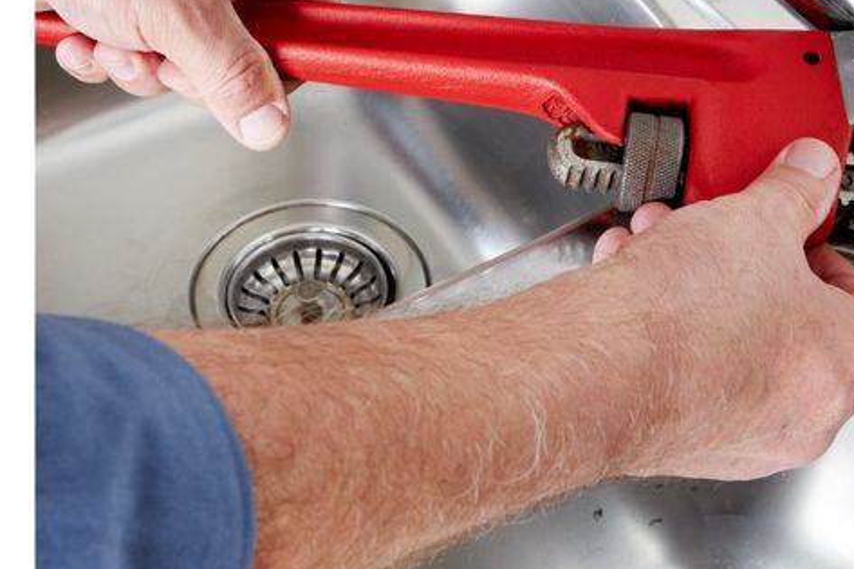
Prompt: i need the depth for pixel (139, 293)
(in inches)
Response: 39.4 in

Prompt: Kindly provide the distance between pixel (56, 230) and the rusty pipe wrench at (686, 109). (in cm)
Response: 36.6 cm

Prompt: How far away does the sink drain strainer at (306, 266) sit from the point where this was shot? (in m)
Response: 1.017 m

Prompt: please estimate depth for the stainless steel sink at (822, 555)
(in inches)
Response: 33.5 in

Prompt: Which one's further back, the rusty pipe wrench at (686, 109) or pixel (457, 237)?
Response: Pixel (457, 237)

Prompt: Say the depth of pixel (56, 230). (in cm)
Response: 102.6 cm

